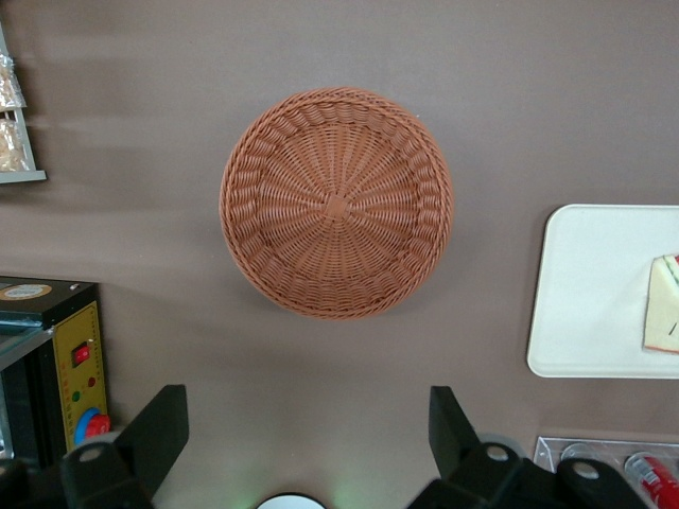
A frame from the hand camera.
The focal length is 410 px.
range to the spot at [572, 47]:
51 centimetres
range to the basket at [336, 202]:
56 centimetres
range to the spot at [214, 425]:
67 centimetres
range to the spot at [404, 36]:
51 centimetres
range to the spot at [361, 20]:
51 centimetres
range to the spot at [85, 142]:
55 centimetres
